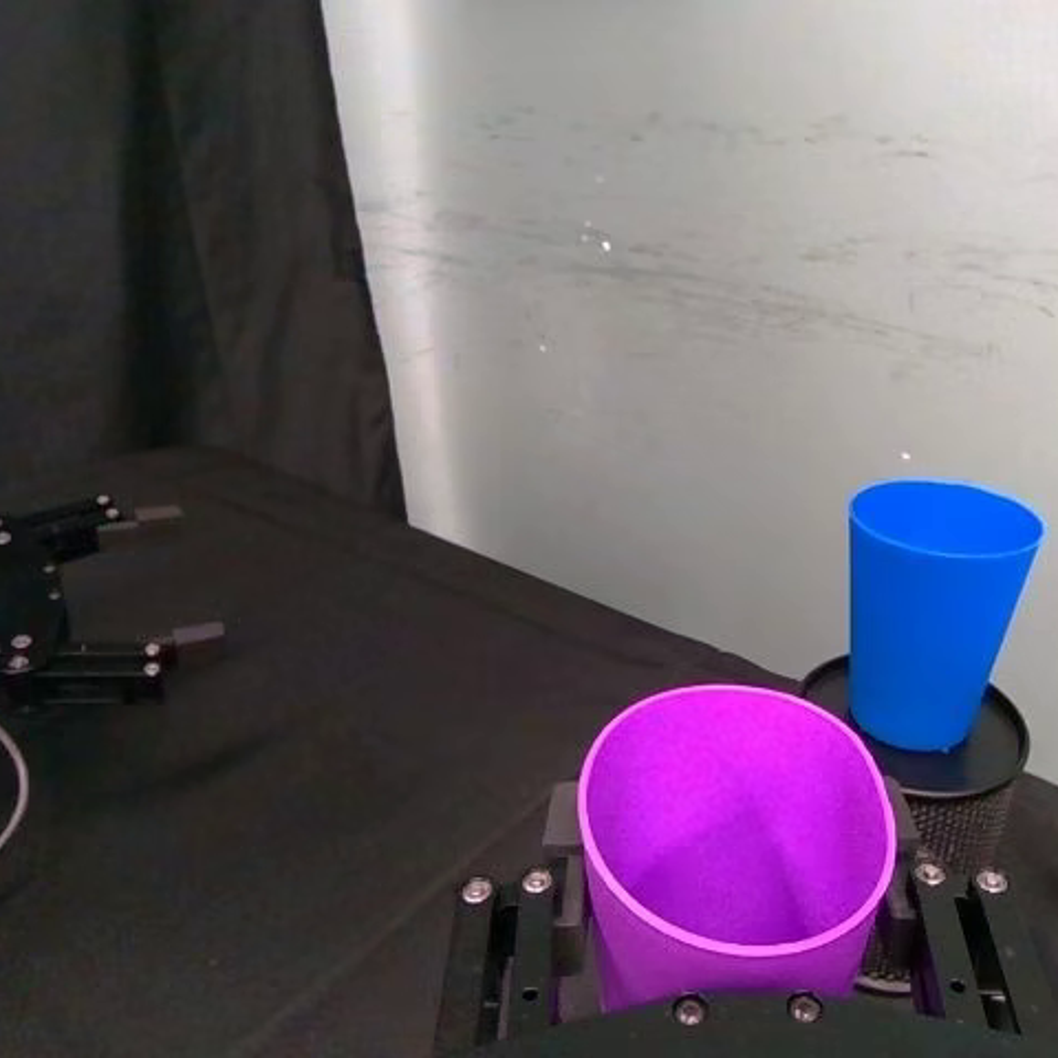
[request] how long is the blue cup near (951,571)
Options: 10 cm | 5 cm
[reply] 10 cm
